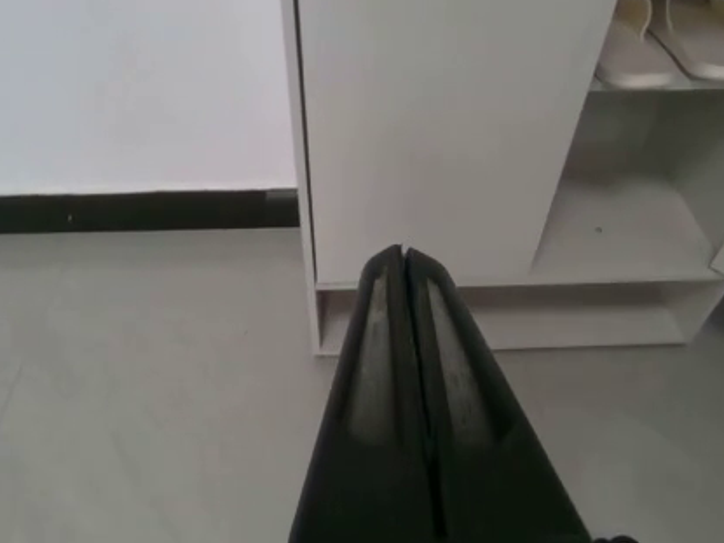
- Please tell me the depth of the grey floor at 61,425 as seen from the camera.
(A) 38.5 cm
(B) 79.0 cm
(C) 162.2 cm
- (B)
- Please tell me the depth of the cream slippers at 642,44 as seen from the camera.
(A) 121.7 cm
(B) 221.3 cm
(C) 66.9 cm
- (C)
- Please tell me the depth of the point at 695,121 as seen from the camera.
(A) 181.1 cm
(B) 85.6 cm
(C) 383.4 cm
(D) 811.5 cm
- (B)
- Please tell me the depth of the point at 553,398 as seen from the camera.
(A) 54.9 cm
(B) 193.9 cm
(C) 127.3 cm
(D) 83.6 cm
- (D)
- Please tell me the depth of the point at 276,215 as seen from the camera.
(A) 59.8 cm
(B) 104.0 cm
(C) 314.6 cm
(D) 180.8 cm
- (B)
